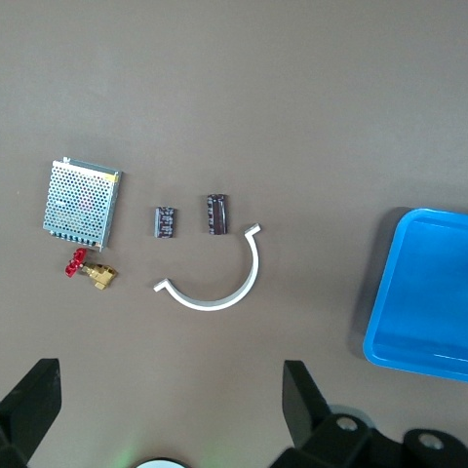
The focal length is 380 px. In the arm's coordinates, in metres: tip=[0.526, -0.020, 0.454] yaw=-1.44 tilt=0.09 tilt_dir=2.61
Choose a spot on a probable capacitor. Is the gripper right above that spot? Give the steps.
Probable capacitor: at (218, 214)
Where the gripper would land: (204, 231)
Gap right in the picture: about 0.024 m
Gap up in the picture: about 0.030 m
Picture right, in the arm's axes = (cos(yaw), sin(yaw)) = (cos(-1.44), sin(-1.44)) = (0.130, -0.991)
Picture up, in the arm's axes = (-sin(yaw), cos(yaw)) = (0.991, 0.130)
Move = gap right * picture right + gap up * picture up = 0.024 * (0.130, -0.991) + 0.030 * (0.991, 0.130) = (0.033, -0.020) m
Target = tip + move = (0.526, -0.020) + (0.033, -0.020) = (0.559, -0.040) m
Distance to move = sqrt(0.033^2 + (-0.020)^2) = 0.039 m
Lined up (within 0.02 m)? 0.039 >= 0.02, so no
